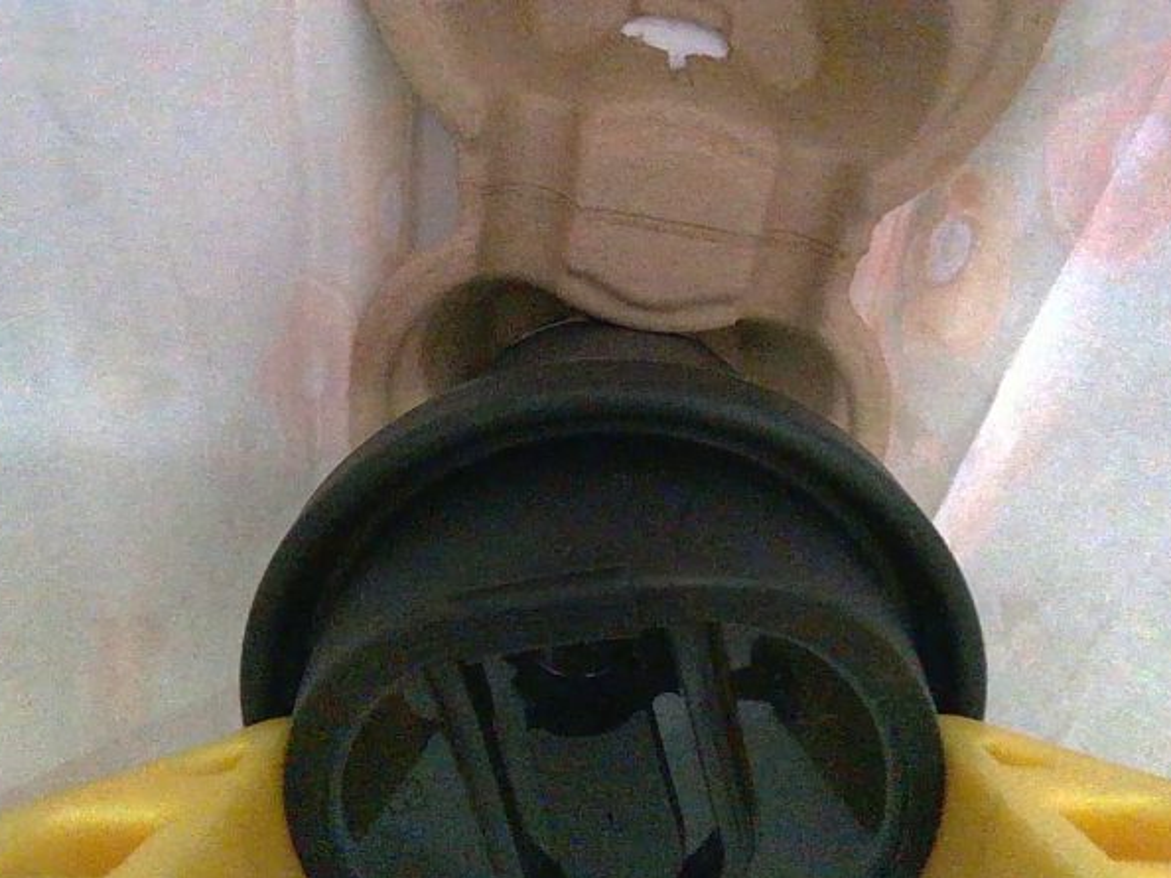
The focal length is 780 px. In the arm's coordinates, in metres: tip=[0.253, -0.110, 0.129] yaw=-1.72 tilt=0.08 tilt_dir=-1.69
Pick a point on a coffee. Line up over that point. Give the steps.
Coffee: at (612, 654)
Spot straight below the gripper: (615, 761)
Error right in the image ≈ 0.000 m
Error up in the image ≈ 0.022 m
Image right, in the arm's axes = (cos(yaw), sin(yaw)) = (cos(-1.72), sin(-1.72)) = (-0.149, -0.989)
Image up, in the arm's axes = (-sin(yaw), cos(yaw)) = (0.989, -0.149)
Move = error right * image right + error up * image up = 0.000 * (-0.149, -0.989) + 0.022 * (0.989, -0.149) = (0.022, -0.003) m
Target = tip + move = (0.253, -0.110) + (0.022, -0.003) = (0.275, -0.113) m
Distance to move = sqrt(0.022^2 + (-0.003)^2) = 0.022 m
Lined up to begin with (within 0.02 m)? 0.022 >= 0.02, so no
